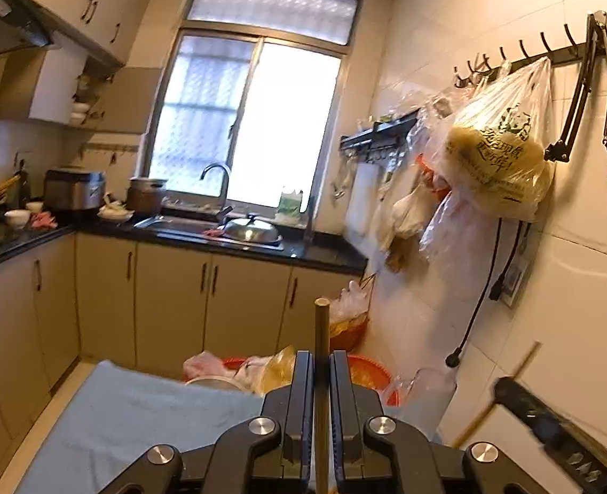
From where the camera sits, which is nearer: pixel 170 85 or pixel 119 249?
pixel 119 249

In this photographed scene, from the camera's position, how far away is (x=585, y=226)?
0.421 meters

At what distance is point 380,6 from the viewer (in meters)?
1.774

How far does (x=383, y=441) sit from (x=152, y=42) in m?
2.294

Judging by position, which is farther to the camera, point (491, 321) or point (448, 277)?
point (448, 277)

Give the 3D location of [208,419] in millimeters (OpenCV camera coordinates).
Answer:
(-168, 290, 491)

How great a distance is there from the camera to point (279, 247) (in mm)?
1597

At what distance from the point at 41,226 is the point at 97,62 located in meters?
1.057

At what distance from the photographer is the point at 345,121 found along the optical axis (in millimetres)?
1910

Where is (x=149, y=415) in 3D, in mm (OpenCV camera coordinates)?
(-266, 275, 457)

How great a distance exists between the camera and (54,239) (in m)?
1.131

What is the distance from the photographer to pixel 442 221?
68.8 centimetres

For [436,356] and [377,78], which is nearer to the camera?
[436,356]

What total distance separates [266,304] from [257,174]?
0.888 m

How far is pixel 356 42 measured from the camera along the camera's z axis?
182.4 cm

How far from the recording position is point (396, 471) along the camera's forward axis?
0.057m

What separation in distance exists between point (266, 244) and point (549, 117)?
1.315 meters
